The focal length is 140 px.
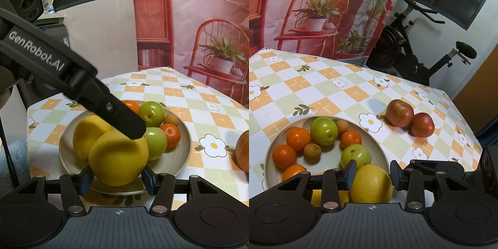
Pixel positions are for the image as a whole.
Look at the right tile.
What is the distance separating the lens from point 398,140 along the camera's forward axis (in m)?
0.322

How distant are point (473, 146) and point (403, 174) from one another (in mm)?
507

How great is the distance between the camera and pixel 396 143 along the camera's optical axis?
0.314 metres

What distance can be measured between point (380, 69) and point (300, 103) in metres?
1.316

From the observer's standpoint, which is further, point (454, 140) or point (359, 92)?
point (454, 140)

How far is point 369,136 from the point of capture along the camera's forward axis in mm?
261

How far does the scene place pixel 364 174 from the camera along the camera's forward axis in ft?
0.492

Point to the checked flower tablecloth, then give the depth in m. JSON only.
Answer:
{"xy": [299, 84], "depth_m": 0.314}

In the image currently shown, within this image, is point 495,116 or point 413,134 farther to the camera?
point 495,116

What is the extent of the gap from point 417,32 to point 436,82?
596mm

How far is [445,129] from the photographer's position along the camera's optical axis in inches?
17.30

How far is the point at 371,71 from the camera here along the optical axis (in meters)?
0.501

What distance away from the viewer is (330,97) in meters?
0.326

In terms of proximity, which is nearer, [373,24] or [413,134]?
[413,134]

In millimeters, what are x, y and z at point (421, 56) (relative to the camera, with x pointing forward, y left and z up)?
(1371, -521, 738)

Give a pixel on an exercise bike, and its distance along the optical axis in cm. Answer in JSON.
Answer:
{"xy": [406, 55], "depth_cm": 123.6}

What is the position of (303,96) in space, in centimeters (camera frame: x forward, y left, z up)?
(29.4, 15.8, 6.4)

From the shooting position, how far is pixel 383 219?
0.167 feet

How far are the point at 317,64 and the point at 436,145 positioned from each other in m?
0.433
